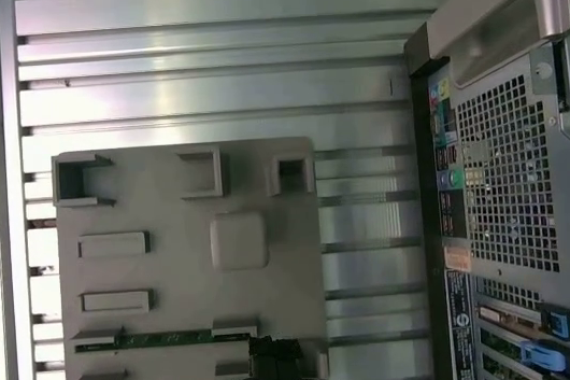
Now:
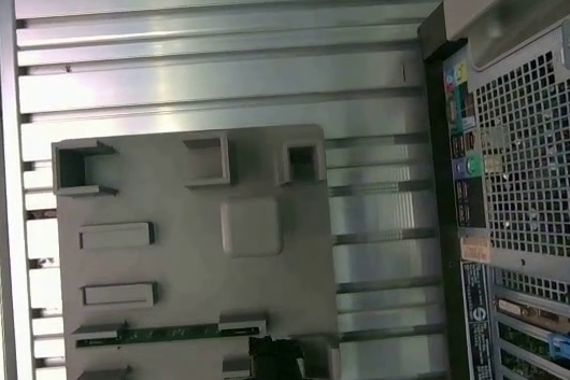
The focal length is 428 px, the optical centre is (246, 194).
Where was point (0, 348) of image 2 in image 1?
[2, 352]
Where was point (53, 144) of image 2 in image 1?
[52, 158]
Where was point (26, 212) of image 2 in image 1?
[27, 222]
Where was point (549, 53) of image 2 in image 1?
[520, 76]
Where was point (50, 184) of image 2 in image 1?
[50, 195]
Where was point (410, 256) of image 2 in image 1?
[396, 264]
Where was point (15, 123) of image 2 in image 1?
[16, 135]
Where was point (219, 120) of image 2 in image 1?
[214, 132]
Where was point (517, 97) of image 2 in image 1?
[494, 115]
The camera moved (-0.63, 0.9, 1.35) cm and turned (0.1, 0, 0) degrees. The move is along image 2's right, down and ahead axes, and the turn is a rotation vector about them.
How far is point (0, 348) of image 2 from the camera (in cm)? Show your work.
Match in image 1: (2, 352)
Lens distortion: small
Corrected for the turn = (2, 352) rotated by (-0.1, 0, 0) degrees = (2, 353)
Disparity in y = 353 − 348 = 5 px, too small to triangulate
Estimated depth ≈ 33.9 cm
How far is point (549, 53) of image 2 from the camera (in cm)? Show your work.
Match in image 1: (520, 76)
Lens distortion: small
Corrected for the turn = (520, 76) rotated by (-0.1, 0, 0) degrees = (520, 77)
Disparity in x = 520 − 549 = -29 px
Pixels from centre = 520 − 246 = 274 px
Depth = (focal length × move right − pixels from centre × move ahead) ÷ disparity = (428 × (-0.63) − 274 × 1.35) ÷ (-29) = (-269.64 − 369.9) ÷ (-29) = -639.54 ÷ (-29) = 22.1 cm
